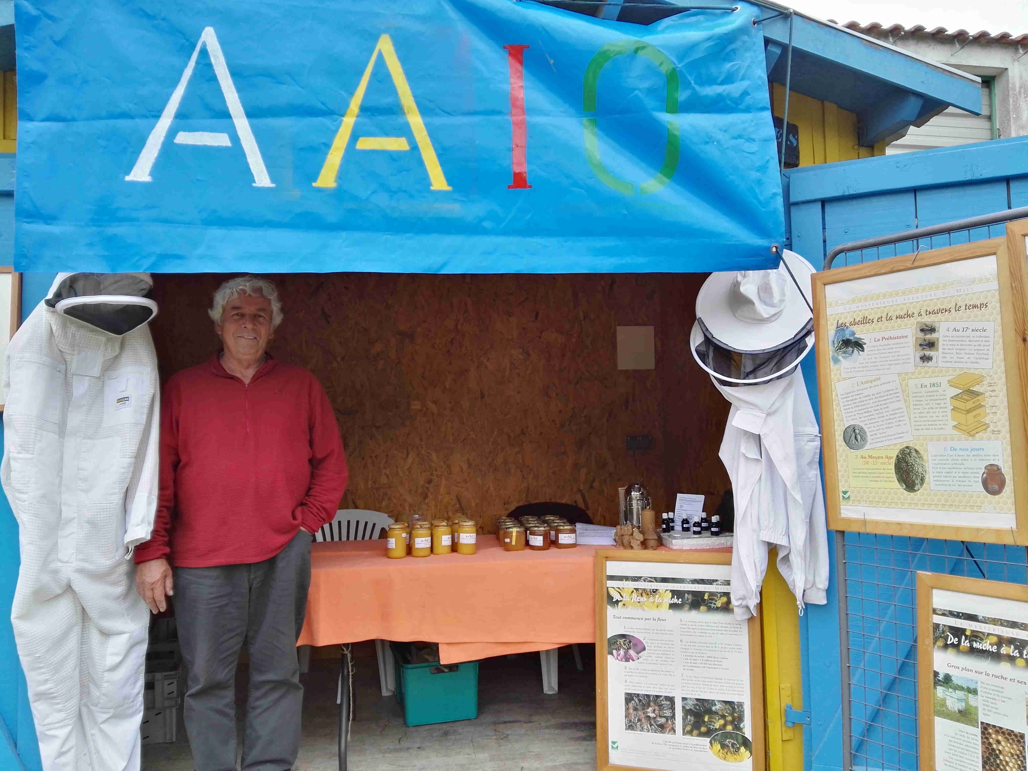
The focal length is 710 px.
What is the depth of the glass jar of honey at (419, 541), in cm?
317.6
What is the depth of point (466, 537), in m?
3.21
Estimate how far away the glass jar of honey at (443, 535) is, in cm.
323.8
